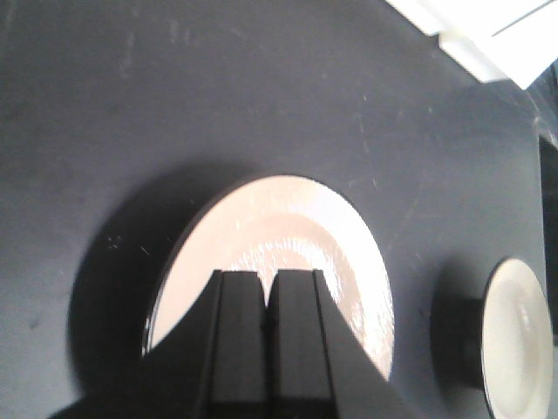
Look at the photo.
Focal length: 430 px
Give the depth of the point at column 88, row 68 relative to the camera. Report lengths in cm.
It's 28.0 cm away.

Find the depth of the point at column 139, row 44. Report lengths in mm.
310 mm.

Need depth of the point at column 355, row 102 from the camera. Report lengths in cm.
Its depth is about 46.8 cm.

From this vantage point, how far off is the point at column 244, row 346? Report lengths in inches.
The depth is 3.2 in.

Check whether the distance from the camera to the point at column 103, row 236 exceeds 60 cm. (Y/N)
N

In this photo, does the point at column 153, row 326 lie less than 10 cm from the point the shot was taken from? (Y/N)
N

